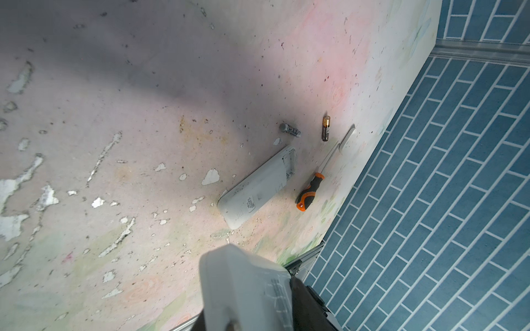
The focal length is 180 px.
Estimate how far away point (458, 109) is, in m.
0.561
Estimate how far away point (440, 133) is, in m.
0.586
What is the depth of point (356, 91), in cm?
34.0
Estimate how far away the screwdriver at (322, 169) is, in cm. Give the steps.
Actual span ≈ 16.0 cm
Endpoints: (298, 209), (339, 143)
Apparent span = √((339 - 298)² + (209 - 143)²) = 78 px
Depth = focal length × actual span / apparent span = 180 × 16.0 / 78 = 36.9 cm
